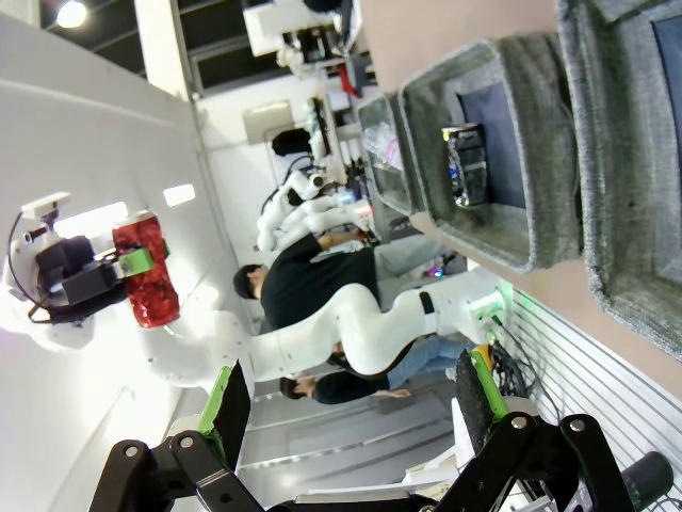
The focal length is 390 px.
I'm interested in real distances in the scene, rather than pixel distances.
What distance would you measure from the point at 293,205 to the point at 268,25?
352.9 cm

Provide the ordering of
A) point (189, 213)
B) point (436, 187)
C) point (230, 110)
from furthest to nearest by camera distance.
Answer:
point (230, 110) → point (189, 213) → point (436, 187)

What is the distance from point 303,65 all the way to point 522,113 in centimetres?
574.5

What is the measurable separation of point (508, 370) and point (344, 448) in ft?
11.55

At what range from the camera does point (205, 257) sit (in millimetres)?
5463

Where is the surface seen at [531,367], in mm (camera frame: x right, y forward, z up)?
(433, 785, -229)

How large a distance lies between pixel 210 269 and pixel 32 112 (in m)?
3.74

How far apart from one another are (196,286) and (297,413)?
205.4 centimetres

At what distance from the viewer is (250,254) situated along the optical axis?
650.0 cm

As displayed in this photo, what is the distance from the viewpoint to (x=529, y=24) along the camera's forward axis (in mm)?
305

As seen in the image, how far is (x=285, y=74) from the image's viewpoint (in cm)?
591.5

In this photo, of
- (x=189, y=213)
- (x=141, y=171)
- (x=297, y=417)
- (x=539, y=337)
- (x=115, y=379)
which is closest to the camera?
(x=539, y=337)

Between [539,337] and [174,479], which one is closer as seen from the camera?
[174,479]

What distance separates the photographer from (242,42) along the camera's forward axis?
574.8cm

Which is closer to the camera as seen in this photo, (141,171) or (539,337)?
(539,337)

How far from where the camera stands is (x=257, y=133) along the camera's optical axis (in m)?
6.12

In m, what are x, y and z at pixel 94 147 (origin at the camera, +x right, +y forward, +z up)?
(-2.158, 2.858, 1.042)

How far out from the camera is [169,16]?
4867mm

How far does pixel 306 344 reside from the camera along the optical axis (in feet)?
2.91

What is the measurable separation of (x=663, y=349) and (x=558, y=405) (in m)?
0.64

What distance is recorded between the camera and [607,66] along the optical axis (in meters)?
0.20

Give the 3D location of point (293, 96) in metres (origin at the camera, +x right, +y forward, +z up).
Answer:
(-0.746, 6.004, 2.794)

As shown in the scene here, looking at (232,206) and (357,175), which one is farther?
(232,206)
